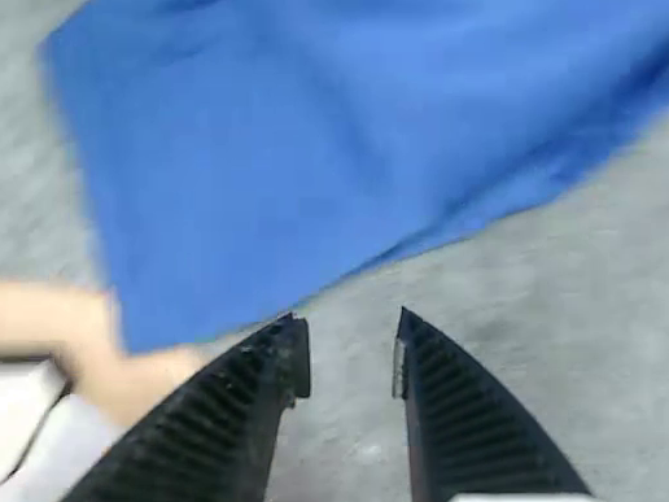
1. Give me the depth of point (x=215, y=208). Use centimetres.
roughly 19.3 cm
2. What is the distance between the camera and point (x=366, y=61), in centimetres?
roughly 18.5 cm
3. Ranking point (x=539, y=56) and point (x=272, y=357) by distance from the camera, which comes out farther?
point (x=539, y=56)
